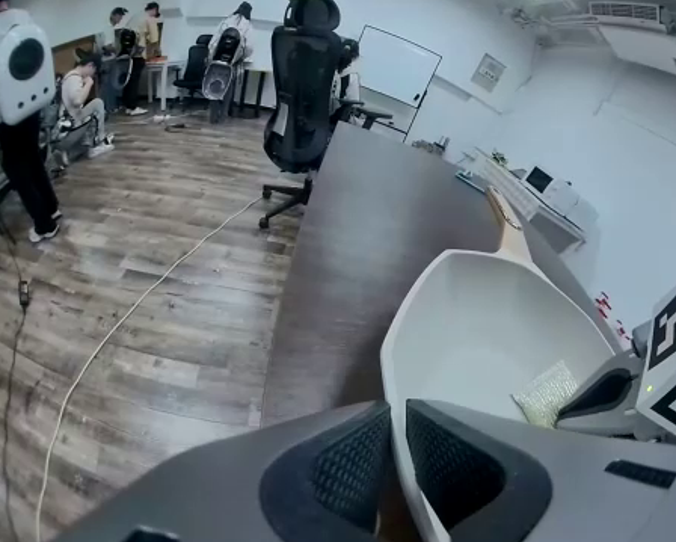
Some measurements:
Could you estimate how far the surface at <258, 230> is from the camera? Answer in a sentence.
Relative to the camera, the surface at <258, 230> sits at a depth of 1.50m.
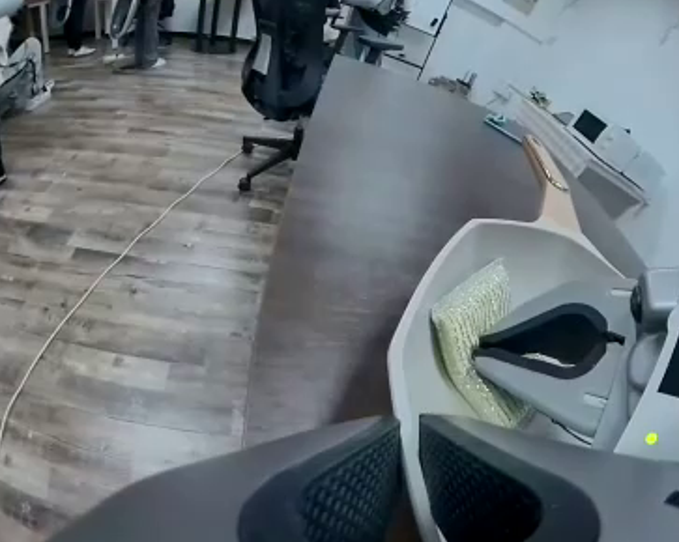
Could you estimate how far the surface at <360, 71> is from the camera? Answer in a sentence.
Relative to the camera, the surface at <360, 71> sits at a depth of 0.72m.
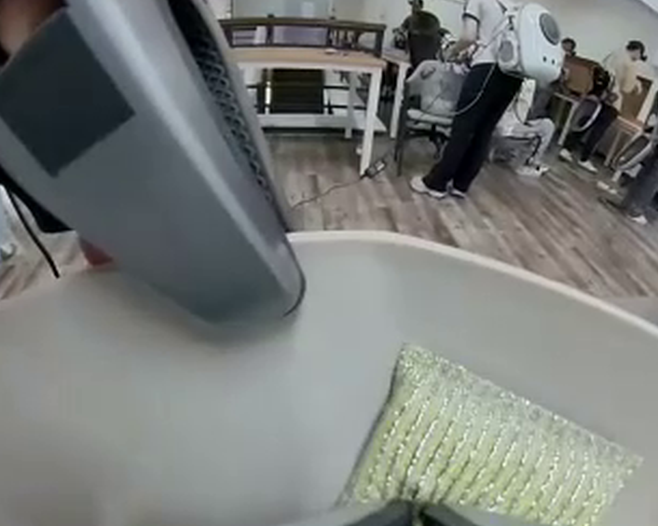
Could you estimate how far the surface at <553, 492> is from the camera? Answer in a sentence.
Relative to the camera, the surface at <553, 492> sits at a depth of 0.08m.
